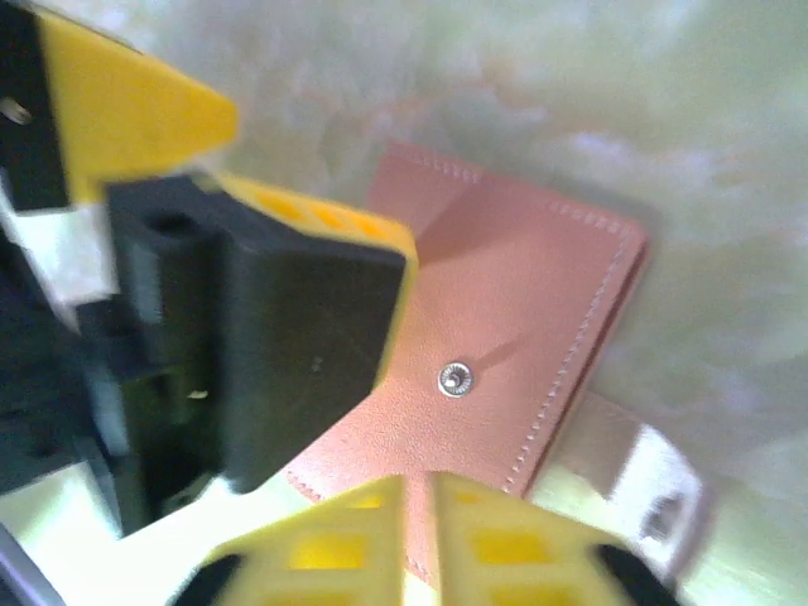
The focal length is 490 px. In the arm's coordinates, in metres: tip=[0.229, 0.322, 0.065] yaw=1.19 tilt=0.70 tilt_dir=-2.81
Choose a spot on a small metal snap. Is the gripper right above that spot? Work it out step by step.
Small metal snap: pixel (456, 379)
Spot straight below the gripper: (497, 449)
Offset right in the image ≈ -0.011 m
Offset up in the image ≈ 0.019 m
Image right, in the arm's axes = (cos(yaw), sin(yaw)) = (cos(1.19), sin(1.19)) = (0.372, 0.928)
Image up, in the arm's axes = (-sin(yaw), cos(yaw)) = (-0.928, 0.372)
Move = offset right · image right + offset up · image up = -0.011 · (0.372, 0.928) + 0.019 · (-0.928, 0.372) = (-0.022, -0.003) m
Target = tip + move = (0.229, 0.322) + (-0.022, -0.003) = (0.207, 0.319) m
Distance to move = √((-0.022)² + (-0.003)²) = 0.022 m
Lined up (within 0.02 m)? 0.022 ≥ 0.02, so no
